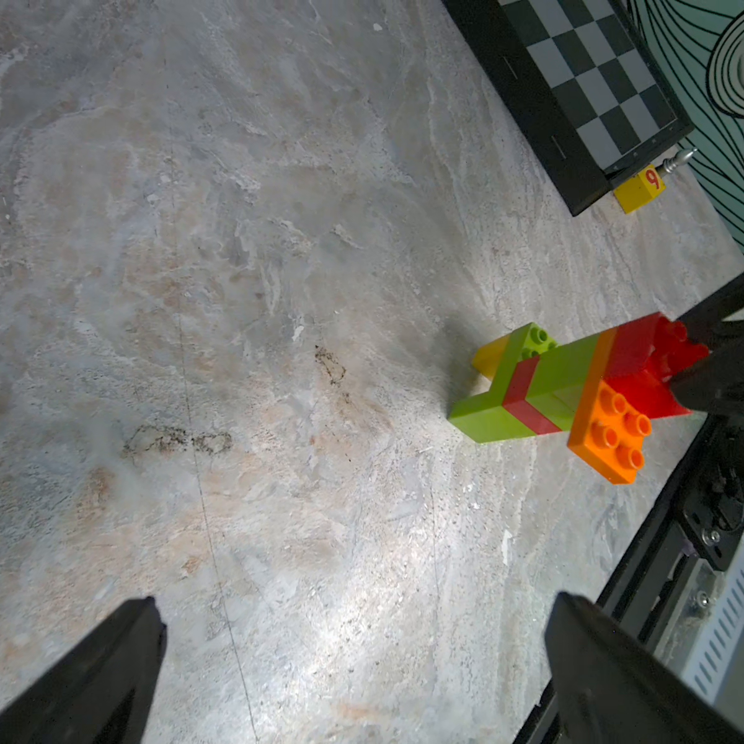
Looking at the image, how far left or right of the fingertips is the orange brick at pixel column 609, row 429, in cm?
12.3 cm to the right.
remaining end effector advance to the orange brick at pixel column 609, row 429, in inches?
4.2 in.
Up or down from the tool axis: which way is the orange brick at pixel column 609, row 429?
Down.
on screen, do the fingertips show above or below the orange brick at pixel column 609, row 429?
Below.
